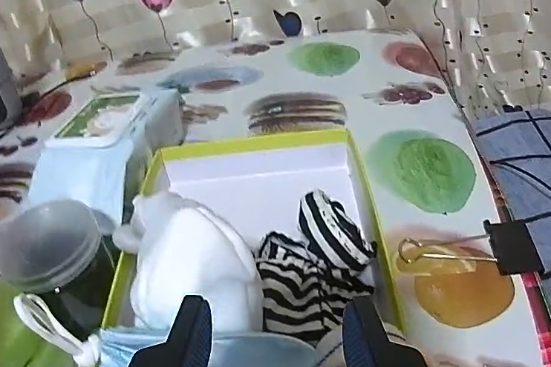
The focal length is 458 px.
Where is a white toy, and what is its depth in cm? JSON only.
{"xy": [194, 261], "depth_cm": 18.5}
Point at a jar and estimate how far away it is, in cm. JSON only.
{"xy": [52, 246], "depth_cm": 24.3}
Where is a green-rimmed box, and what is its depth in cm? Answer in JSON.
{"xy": [359, 187], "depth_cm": 30.8}
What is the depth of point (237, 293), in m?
0.190
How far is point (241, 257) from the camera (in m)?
0.190
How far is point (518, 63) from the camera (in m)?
0.623
